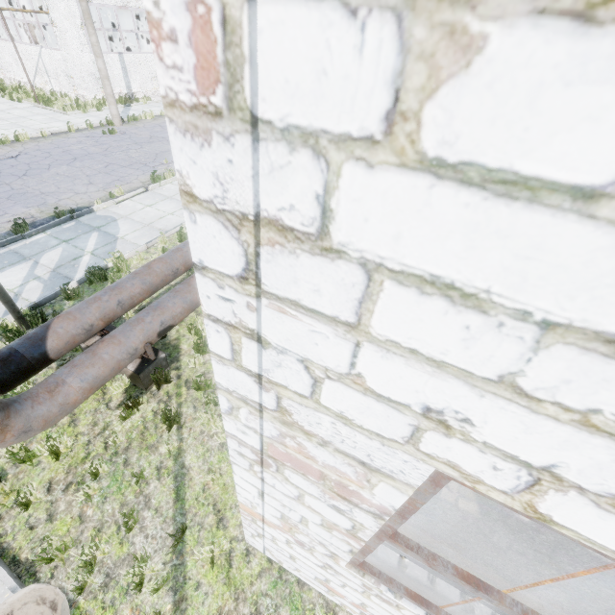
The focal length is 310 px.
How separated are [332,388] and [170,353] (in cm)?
589

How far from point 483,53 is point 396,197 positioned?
0.26m

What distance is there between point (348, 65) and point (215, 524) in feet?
17.0

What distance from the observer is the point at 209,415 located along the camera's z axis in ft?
16.6

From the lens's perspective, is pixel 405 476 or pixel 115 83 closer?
pixel 405 476

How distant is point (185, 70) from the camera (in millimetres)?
732

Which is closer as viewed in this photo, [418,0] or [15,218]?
[418,0]

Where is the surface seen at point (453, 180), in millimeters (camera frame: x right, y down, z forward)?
(291, -254, 614)

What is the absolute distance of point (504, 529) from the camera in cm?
384

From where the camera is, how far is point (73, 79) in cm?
2050

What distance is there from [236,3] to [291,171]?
1.05 feet

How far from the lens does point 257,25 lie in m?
0.61

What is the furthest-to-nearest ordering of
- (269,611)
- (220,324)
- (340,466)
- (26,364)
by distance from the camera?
1. (26,364)
2. (269,611)
3. (340,466)
4. (220,324)

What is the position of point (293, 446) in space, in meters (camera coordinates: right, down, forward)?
(-0.08, 0.76, 1.69)

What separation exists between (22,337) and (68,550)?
119 inches

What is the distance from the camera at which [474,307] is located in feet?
2.46

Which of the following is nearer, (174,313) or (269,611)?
(269,611)

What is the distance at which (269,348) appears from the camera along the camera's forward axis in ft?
4.09

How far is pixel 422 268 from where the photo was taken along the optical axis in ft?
2.47

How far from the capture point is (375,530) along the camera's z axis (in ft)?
6.10

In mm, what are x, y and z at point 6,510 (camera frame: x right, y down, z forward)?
(-4053, 2734, 4137)

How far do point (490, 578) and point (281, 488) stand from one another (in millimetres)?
1363

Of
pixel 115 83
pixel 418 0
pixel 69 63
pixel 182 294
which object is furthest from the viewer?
pixel 115 83
